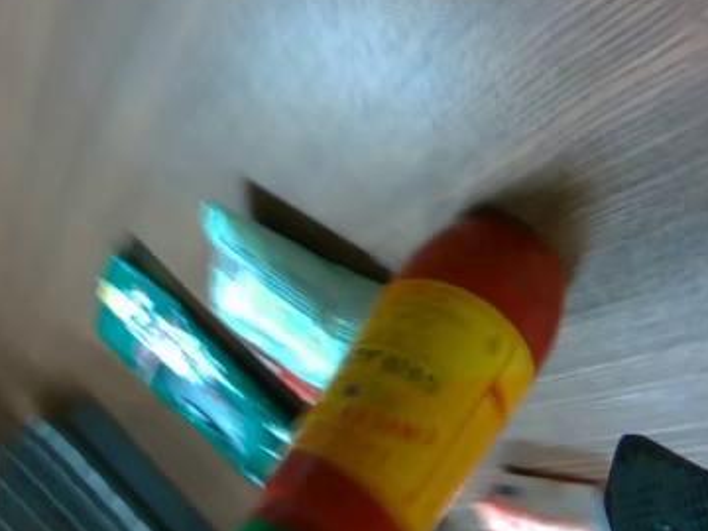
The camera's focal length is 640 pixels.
Measured from the camera, the closer of point column 691, row 225 and point column 170, row 156 is point column 691, row 225.
Of point column 602, row 97 and point column 427, row 236, the more distant from the viewpoint is point column 427, row 236.
Measured from the camera, point column 516, row 500 is 31.6 centimetres away.
Looking through the camera, point column 673, row 341 is about 23.9 centimetres away.
